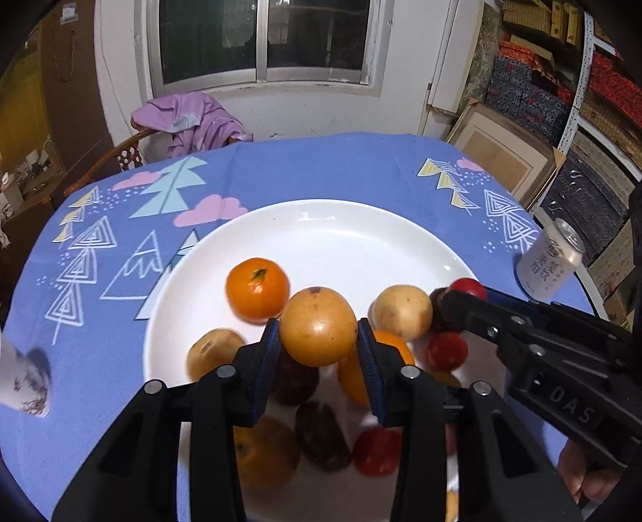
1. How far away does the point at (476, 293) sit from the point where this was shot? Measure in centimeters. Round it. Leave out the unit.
12
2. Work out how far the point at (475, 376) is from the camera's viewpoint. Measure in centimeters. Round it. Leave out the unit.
14
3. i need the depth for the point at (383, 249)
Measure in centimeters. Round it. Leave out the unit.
22
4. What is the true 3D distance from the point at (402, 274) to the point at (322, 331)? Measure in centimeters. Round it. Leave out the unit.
13
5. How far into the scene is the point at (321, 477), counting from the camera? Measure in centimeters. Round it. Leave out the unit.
11
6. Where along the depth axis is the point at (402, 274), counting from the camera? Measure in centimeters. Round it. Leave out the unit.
21
